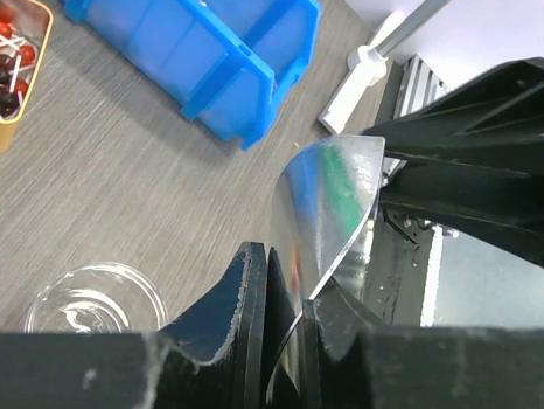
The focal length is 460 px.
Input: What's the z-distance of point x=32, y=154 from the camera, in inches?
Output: It's about 14 inches away.
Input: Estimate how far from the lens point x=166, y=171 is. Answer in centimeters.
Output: 42 centimeters.
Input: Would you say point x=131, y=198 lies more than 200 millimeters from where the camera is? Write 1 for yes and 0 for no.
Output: 1
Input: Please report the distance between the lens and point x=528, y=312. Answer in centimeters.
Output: Around 73 centimeters.
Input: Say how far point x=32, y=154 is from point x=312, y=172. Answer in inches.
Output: Straight line: 12 inches.
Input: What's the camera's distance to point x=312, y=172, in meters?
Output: 0.14 meters, roughly.
